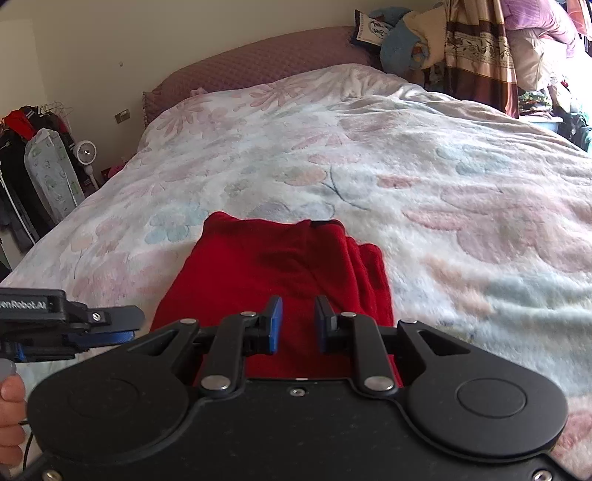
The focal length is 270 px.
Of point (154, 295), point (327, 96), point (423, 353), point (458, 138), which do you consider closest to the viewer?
point (423, 353)

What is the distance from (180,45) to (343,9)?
128.1cm

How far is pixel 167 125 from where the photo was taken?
1.408 meters

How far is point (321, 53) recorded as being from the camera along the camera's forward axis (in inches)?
60.01

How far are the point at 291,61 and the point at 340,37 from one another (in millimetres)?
398

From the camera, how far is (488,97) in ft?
3.457

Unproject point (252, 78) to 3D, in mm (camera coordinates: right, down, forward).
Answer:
(-298, -1050, 1585)

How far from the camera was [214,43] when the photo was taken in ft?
5.407

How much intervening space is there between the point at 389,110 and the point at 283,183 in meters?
0.611

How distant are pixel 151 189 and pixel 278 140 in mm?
430

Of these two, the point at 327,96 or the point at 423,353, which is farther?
the point at 327,96

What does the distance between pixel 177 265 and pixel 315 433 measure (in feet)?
1.261

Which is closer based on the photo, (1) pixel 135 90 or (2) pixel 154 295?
(2) pixel 154 295

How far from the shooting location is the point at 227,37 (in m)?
1.623

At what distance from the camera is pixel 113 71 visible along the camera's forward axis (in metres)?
1.694

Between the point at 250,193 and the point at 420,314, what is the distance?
15.49 inches

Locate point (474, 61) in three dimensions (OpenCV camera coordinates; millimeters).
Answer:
(969, -962, 1030)

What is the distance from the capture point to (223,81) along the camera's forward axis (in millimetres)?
1604

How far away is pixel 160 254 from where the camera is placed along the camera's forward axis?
421 mm

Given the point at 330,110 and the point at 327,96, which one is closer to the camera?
the point at 330,110

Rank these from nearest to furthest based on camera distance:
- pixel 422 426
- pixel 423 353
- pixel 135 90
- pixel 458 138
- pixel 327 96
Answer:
1. pixel 422 426
2. pixel 423 353
3. pixel 458 138
4. pixel 327 96
5. pixel 135 90

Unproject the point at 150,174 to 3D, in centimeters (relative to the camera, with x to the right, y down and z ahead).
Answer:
(-59.5, -25.7, 97.7)

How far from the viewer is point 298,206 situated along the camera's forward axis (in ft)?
1.431
